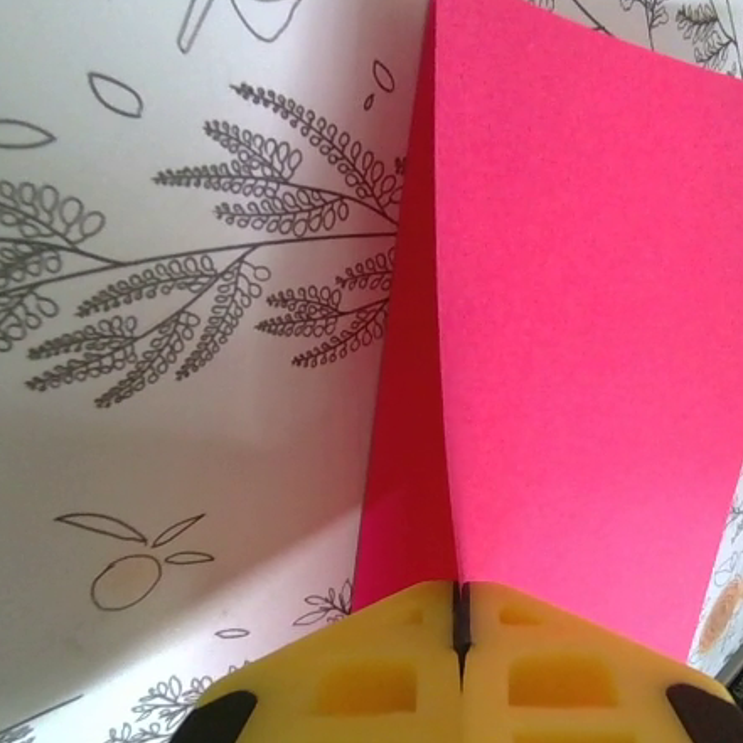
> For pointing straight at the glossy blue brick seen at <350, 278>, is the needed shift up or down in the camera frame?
Not in this picture
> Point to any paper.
<612, 339>
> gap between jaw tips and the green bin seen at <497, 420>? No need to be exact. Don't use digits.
Not found
